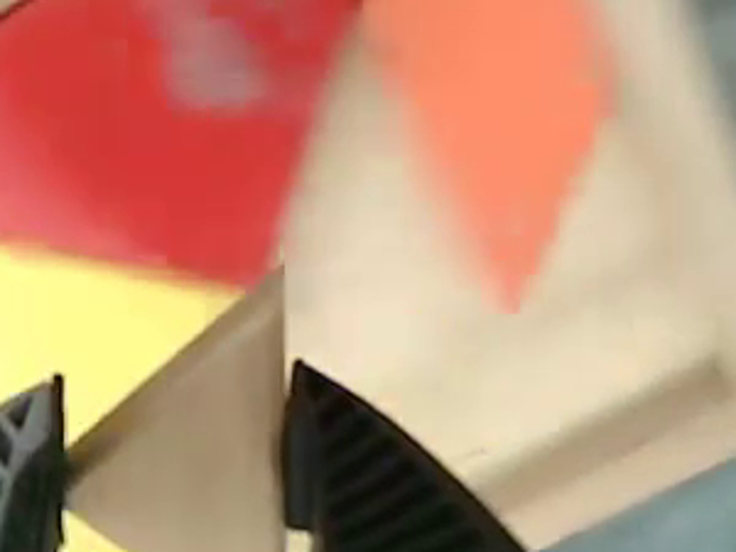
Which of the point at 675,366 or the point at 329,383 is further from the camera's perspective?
the point at 675,366

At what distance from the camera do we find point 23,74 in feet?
0.443

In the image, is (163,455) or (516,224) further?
(516,224)

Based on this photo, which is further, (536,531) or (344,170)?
(536,531)

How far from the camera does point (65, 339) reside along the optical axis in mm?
151

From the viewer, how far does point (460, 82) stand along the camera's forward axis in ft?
0.475

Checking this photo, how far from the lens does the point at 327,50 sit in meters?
0.140

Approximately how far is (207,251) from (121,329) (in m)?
0.017

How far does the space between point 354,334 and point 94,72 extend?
56 mm

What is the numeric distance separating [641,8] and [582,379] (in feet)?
0.190

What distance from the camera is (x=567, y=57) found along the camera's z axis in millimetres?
146

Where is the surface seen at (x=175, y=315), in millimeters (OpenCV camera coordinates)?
(-27, 6, 153)

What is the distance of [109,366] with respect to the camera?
0.154 meters

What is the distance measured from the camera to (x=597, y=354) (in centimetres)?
17.4

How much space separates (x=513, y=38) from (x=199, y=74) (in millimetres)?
40

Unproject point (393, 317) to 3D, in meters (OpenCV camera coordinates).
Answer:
(0.004, 0.006, 0.166)

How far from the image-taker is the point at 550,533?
0.179 m

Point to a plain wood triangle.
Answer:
(207, 482)
